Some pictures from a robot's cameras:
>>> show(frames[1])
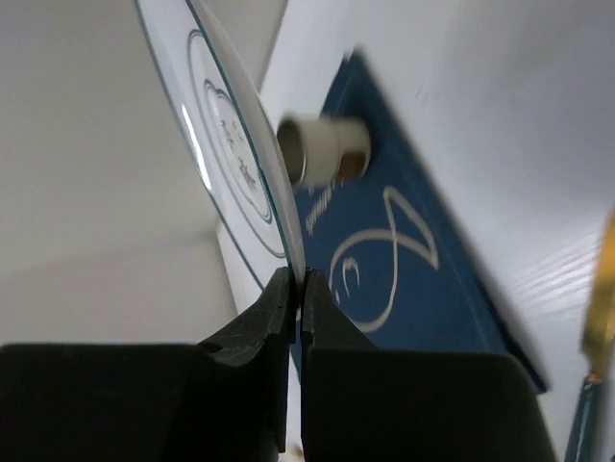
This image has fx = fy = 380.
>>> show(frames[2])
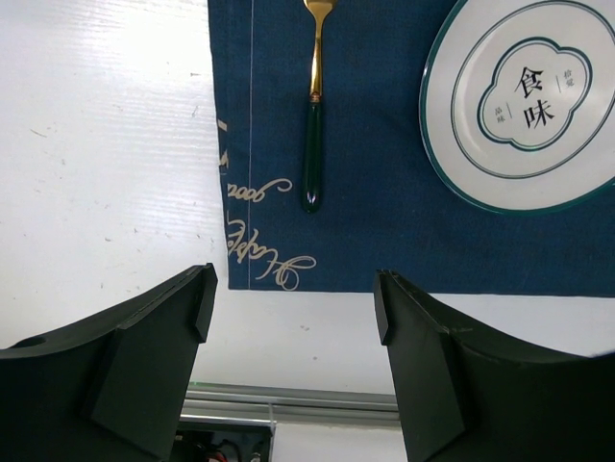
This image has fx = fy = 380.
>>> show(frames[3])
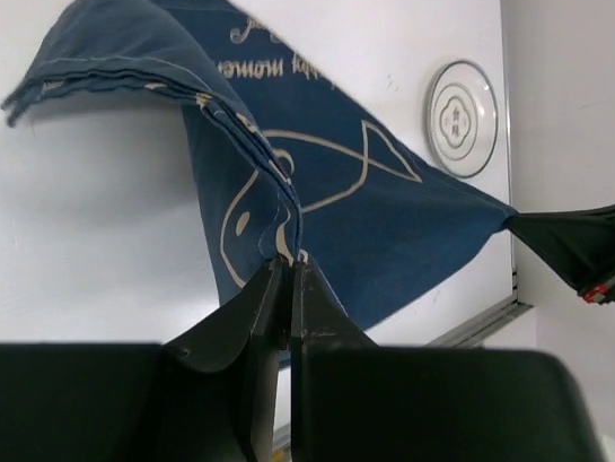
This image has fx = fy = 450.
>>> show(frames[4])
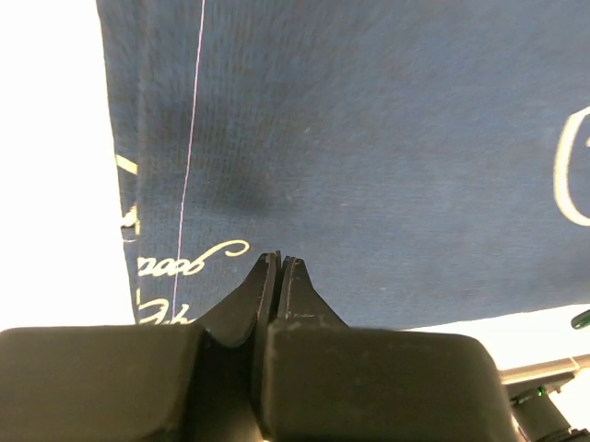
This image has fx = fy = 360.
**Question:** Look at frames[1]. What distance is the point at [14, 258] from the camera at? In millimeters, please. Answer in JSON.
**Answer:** {"estimate_mm": 808}

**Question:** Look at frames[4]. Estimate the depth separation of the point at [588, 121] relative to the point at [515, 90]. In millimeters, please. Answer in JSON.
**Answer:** {"estimate_mm": 25}

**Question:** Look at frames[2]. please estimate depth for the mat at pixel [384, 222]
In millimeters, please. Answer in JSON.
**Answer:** {"estimate_mm": 304}

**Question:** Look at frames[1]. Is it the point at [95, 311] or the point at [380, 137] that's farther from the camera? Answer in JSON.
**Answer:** {"estimate": "point at [95, 311]"}

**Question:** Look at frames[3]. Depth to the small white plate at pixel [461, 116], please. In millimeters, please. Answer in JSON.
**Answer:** {"estimate_mm": 701}

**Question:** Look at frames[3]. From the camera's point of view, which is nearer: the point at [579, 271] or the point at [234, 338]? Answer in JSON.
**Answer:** {"estimate": "point at [234, 338]"}

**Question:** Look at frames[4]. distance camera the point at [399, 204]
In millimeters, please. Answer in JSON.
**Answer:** {"estimate_mm": 182}

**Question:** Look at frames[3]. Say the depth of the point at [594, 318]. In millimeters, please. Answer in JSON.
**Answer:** {"estimate_mm": 810}

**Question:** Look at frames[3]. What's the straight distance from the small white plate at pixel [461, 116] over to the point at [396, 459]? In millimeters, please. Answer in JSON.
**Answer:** {"estimate_mm": 739}

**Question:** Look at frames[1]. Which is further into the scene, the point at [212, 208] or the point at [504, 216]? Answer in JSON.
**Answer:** {"estimate": "point at [212, 208]"}

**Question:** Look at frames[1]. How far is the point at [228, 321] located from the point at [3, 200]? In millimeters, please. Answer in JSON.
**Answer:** {"estimate_mm": 554}

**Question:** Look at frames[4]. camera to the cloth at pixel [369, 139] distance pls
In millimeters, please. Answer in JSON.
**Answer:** {"estimate_mm": 149}

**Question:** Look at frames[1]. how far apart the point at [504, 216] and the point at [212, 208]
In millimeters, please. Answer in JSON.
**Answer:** {"estimate_mm": 806}

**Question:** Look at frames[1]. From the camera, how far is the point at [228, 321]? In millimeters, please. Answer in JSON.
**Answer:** {"estimate_mm": 999}

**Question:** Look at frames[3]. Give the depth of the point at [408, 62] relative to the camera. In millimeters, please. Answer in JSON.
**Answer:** {"estimate_mm": 621}

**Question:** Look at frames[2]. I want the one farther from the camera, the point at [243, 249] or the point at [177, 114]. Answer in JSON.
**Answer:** {"estimate": "point at [243, 249]"}

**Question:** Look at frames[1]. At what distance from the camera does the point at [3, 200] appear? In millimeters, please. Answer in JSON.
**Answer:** {"estimate_mm": 649}

